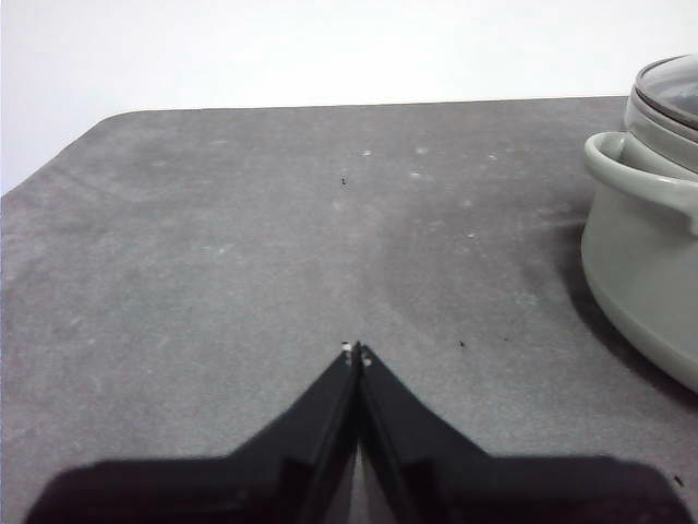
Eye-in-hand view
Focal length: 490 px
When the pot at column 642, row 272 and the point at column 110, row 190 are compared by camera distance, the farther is the point at column 110, row 190.
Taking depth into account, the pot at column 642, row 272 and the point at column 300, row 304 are 21.1cm apart.
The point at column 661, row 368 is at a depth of 26.6cm.
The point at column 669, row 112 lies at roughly 23.7cm from the camera.
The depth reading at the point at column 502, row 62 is 73.5cm.
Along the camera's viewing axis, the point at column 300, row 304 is 35.0cm out.
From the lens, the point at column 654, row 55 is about 73.1cm away.
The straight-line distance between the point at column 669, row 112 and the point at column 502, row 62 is 55.0cm.
